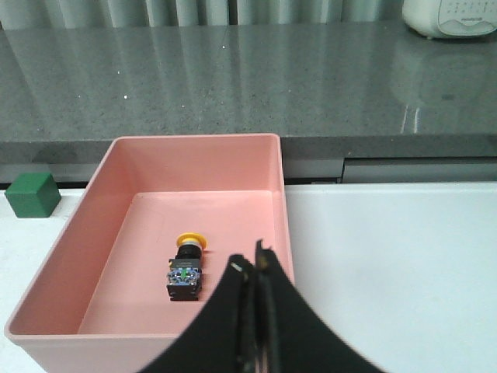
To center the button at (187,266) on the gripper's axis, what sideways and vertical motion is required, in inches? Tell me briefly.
Move 2.9 inches left and 7.2 inches down.
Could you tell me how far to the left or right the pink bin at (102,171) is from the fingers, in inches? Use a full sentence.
The left-right offset of the pink bin at (102,171) with respect to the end effector is 7.6 inches left.
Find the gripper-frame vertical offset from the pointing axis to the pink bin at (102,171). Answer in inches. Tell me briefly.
You'd move 3.8 inches down.
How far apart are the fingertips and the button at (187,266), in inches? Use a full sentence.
The distance separating the button at (187,266) from the fingertips is 13.6 inches.
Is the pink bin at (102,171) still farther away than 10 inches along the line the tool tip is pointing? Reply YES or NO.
YES
